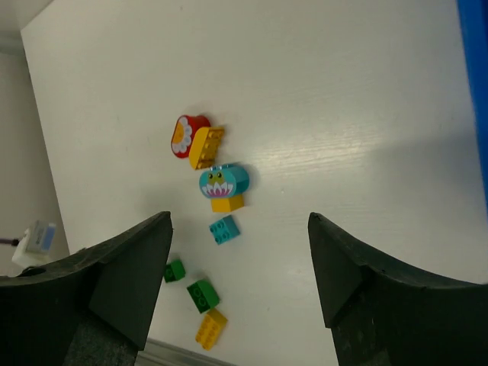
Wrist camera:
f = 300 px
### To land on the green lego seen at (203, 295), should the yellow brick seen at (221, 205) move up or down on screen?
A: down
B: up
A

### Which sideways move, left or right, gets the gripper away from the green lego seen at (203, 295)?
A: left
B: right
B

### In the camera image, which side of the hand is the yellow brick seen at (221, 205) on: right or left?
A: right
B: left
B

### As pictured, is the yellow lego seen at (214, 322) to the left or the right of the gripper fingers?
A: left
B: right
A

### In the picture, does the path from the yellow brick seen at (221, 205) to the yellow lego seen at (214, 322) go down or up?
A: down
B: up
A

